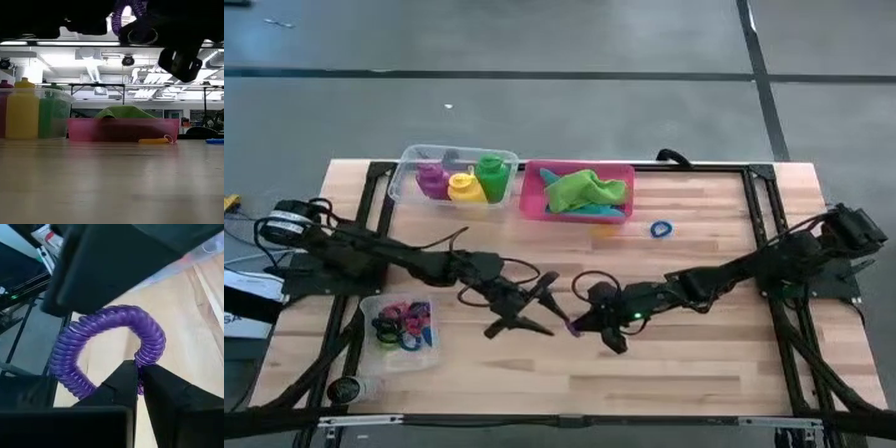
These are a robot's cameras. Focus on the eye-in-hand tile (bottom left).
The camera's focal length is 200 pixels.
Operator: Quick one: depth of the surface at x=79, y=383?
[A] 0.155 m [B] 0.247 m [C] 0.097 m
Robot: C
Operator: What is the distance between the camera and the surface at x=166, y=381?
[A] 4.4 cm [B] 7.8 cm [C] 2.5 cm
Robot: B
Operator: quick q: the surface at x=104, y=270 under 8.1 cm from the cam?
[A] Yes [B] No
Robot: A
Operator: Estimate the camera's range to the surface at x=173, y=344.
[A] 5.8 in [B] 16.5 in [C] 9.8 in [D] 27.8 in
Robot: C
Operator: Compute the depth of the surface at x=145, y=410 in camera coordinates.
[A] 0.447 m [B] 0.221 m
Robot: B
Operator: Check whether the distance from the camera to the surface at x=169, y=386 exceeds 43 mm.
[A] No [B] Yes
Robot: B
